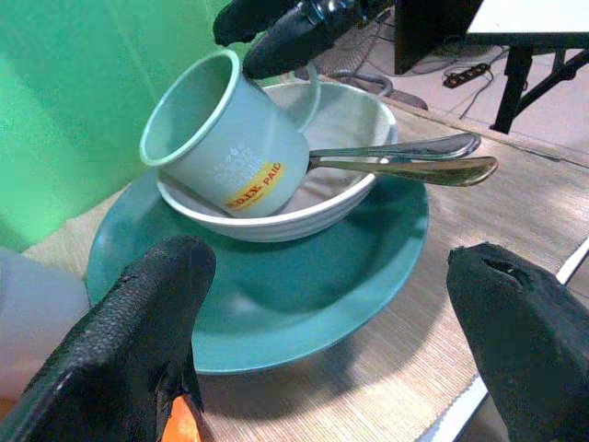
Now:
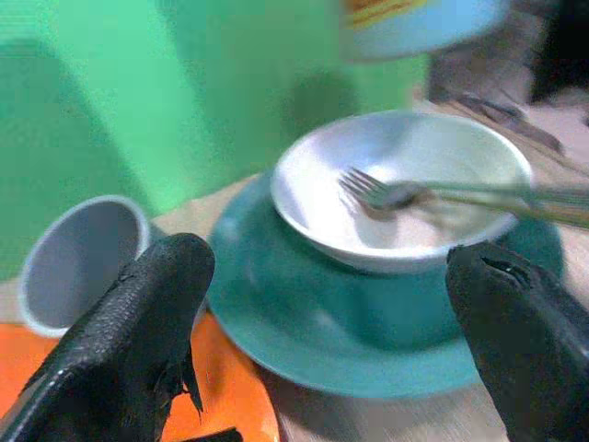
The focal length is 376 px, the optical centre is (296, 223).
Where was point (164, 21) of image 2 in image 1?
out of view
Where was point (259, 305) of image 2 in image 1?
hidden
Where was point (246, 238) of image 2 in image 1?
[130, 245]
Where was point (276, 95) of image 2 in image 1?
[138, 91]
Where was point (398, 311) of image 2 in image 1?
[296, 280]
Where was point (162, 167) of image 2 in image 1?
[22, 190]
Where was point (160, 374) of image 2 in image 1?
on the gripper
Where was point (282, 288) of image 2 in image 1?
hidden
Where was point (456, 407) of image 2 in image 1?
[363, 355]
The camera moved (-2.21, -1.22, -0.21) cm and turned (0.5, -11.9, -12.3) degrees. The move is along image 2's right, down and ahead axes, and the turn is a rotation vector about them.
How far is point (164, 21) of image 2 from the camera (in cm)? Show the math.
Match in image 1: out of view, so can't triangulate
Depth by eye ≈ 27.7 cm
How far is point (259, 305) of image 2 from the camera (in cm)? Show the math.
Match in image 1: hidden, so can't triangulate
Depth by eye ≈ 23.3 cm
